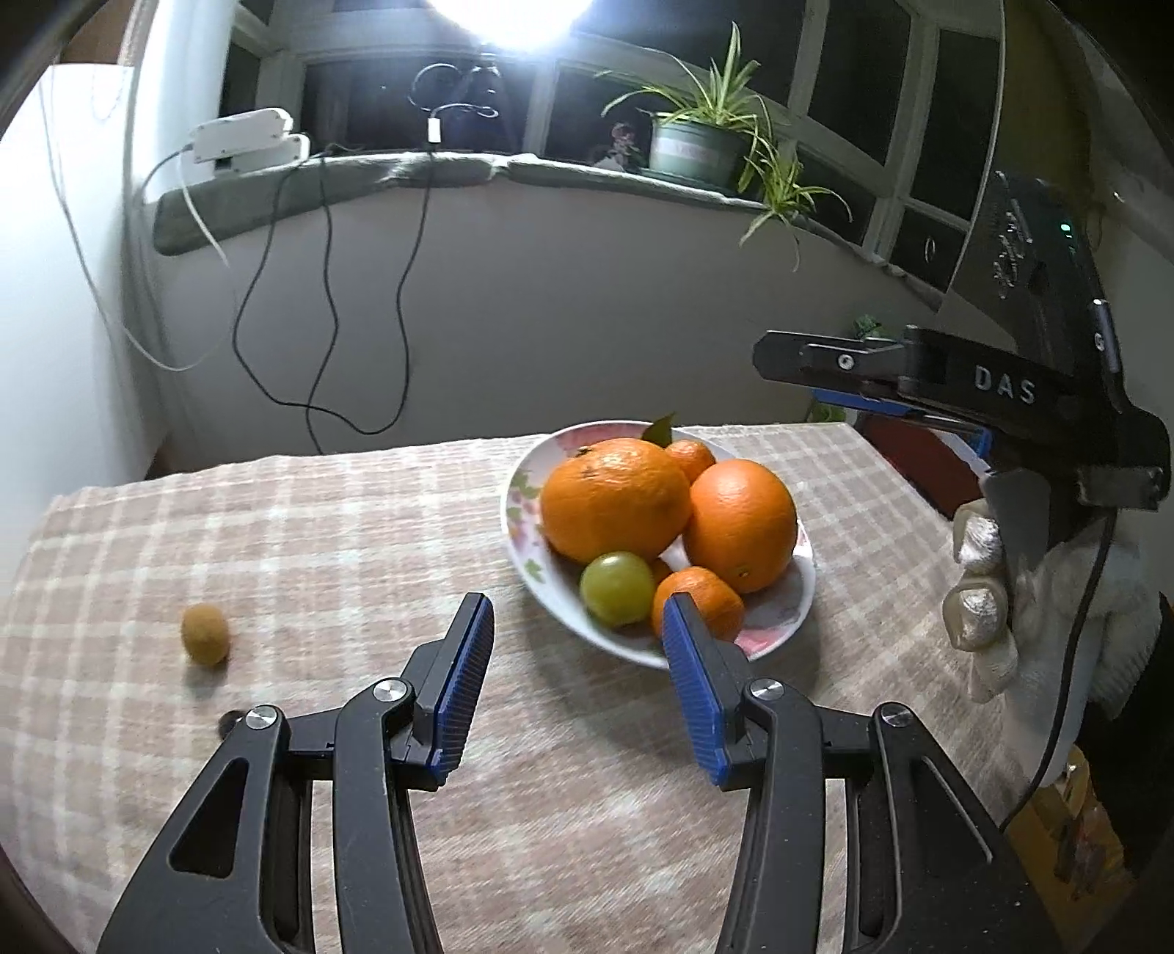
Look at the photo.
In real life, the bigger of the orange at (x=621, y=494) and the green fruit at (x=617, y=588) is the orange.
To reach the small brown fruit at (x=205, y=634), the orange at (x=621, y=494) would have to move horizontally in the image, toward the left.
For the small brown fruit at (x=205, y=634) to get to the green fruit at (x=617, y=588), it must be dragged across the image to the right.
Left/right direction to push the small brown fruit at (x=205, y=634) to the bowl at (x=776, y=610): right.
